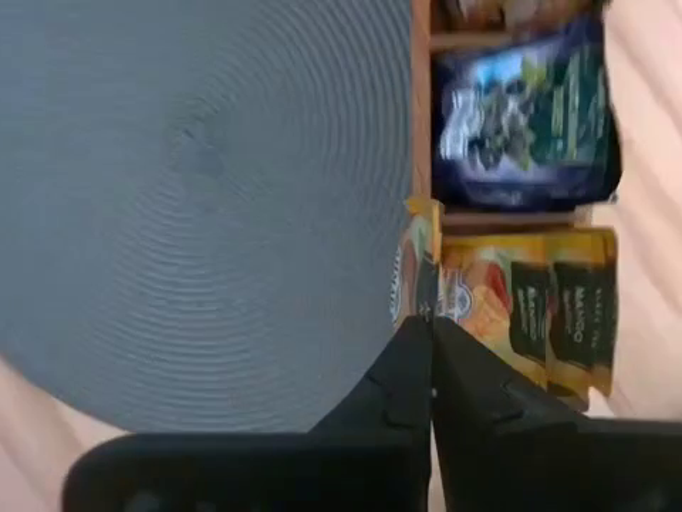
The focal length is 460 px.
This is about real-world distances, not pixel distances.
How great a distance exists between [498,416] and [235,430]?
0.248m

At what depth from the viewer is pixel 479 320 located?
198mm

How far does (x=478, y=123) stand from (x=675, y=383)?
18.1 centimetres

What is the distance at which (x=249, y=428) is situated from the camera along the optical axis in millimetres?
277

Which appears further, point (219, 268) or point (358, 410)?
point (219, 268)

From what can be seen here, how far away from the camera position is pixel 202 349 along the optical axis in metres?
0.280

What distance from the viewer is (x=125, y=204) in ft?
0.930

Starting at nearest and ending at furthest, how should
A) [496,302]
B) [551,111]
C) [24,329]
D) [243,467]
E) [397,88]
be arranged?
[243,467]
[551,111]
[496,302]
[397,88]
[24,329]

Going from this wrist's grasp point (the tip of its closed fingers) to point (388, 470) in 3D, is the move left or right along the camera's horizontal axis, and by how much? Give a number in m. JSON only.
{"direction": "left", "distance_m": 0.017}

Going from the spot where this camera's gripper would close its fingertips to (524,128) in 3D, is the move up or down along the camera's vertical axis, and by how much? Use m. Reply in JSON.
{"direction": "up", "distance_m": 0.069}

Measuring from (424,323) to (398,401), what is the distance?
35mm

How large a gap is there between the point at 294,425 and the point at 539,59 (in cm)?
22.7

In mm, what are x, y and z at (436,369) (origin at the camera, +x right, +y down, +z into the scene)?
(17, 20, 82)

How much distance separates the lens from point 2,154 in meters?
0.297

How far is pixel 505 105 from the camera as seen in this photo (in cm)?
18.1

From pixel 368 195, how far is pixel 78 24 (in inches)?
7.81

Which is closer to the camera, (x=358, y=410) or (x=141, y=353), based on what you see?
(x=358, y=410)

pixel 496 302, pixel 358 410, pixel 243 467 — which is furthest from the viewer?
pixel 496 302

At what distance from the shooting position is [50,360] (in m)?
0.299

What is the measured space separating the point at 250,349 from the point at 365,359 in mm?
68

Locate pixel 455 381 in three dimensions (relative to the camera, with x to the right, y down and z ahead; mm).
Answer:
(19, 21, 74)

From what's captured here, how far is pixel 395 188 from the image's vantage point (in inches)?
9.99

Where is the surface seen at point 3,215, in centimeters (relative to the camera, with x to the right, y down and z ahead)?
(-20.5, -2.5, 29.9)

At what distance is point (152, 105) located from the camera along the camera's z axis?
277 mm

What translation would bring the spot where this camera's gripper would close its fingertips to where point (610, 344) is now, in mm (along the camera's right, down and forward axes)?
(81, 14, 56)

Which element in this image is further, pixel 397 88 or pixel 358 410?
pixel 397 88

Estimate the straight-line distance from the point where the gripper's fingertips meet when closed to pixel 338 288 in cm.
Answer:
15.6
